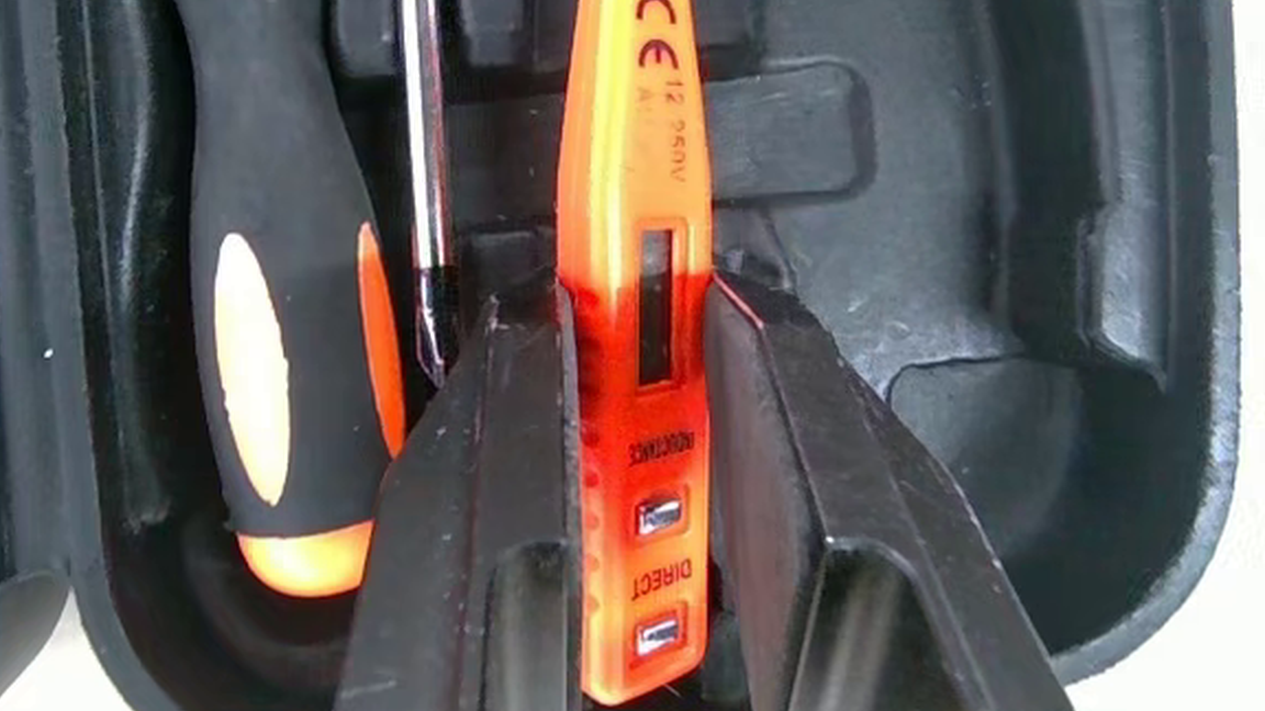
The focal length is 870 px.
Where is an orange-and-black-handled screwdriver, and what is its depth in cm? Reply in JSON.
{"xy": [280, 365], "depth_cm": 10.1}
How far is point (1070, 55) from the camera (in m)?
0.11
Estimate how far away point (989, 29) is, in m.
0.12
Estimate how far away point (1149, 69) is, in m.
0.11
